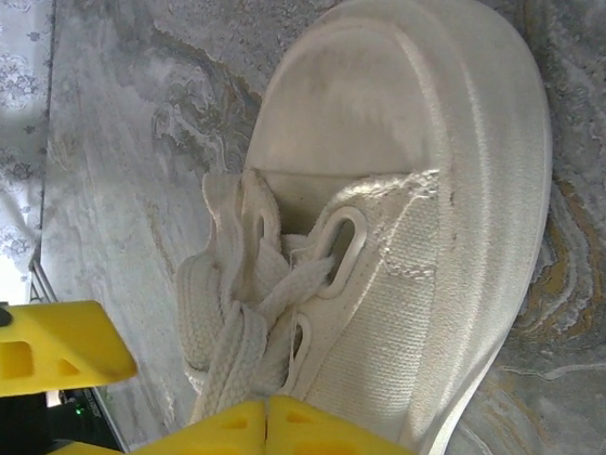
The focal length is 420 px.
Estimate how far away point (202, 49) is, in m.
0.246
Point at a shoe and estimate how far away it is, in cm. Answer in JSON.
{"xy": [357, 284], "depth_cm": 10.2}
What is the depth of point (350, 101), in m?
0.102
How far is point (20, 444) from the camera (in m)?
0.166
